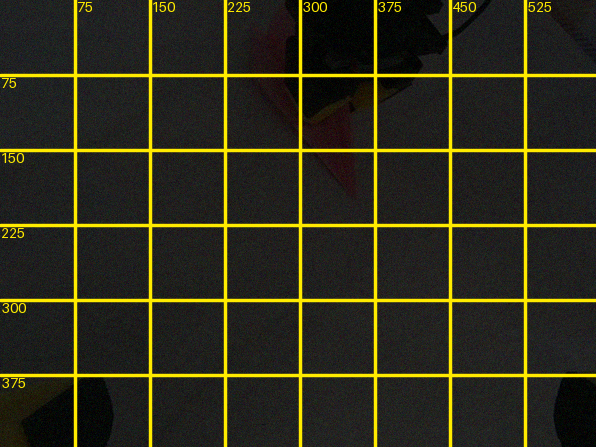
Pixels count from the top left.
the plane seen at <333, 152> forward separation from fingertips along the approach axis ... 297 mm
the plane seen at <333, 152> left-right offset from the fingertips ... 4 mm right
